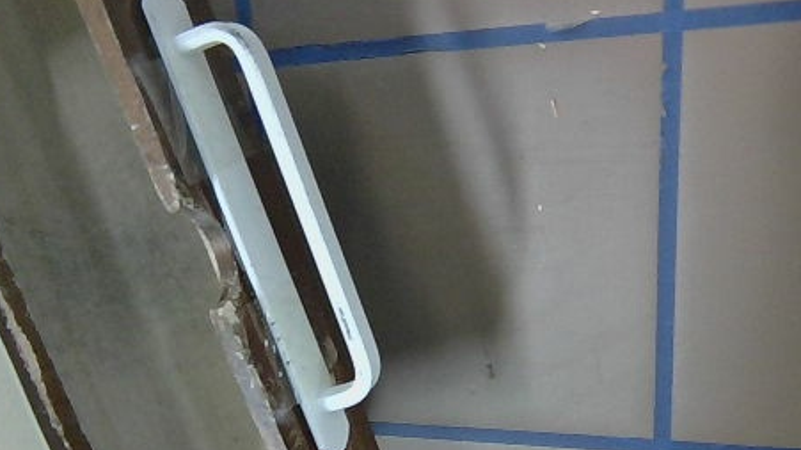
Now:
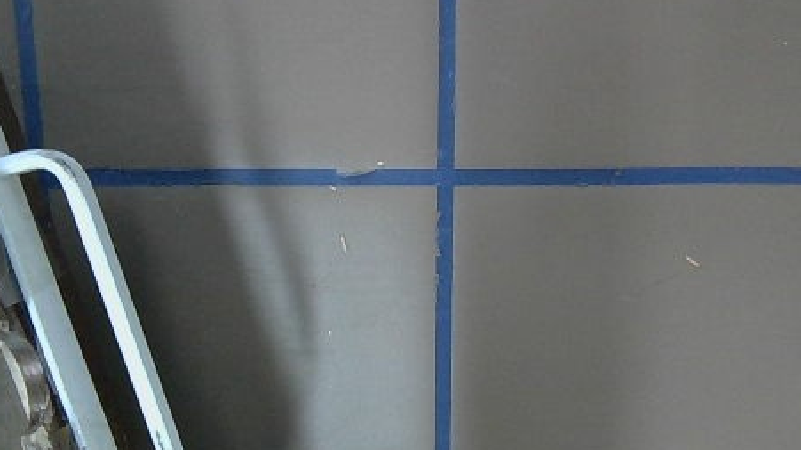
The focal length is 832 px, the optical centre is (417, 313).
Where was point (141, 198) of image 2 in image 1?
[343, 73]
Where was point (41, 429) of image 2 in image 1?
[229, 304]
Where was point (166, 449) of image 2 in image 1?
[349, 325]
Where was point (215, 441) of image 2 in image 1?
[426, 321]
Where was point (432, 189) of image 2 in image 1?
[657, 37]
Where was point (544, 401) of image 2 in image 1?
[789, 282]
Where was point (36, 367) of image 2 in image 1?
[224, 243]
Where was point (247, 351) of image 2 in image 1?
[454, 228]
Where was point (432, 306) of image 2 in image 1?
[655, 175]
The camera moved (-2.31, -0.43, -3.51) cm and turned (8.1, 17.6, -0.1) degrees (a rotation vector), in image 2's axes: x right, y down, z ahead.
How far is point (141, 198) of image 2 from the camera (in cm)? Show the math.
Same point in image 1: (343, 73)
Lens distortion: small
Without the rotation = (343, 73) rotated by (-8.1, -17.6, 0.1) degrees = (76, 183)
Parallax in x = 76 - 141 = -65 px
Pixels from centre = 76 - 417 = -341 px
Depth = (focal length × move right - pixels from centre × move ahead) / parallax = (832 × (-2.31) - (-341) × (-3.51)) / (-65) = (-1921.92 - 1196.91) / (-65) = -3118.83 / (-65) = 48.0 cm
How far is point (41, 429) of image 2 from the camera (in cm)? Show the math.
Same point in image 1: (229, 304)
Lens distortion: small
Without the rotation = (229, 304) rotated by (-8.1, -17.6, 0.1) degrees = (-74, 429)
Parallax in x = -74 - 41 = -115 px
Pixels from centre = -74 - 417 = -491 px
Depth = (focal length × move right - pixels from centre × move ahead) / parallax = (832 × (-2.31) - (-491) × (-3.51)) / (-115) = (-1921.92 - 1723.41) / (-115) = -3645.33 / (-115) = 31.7 cm
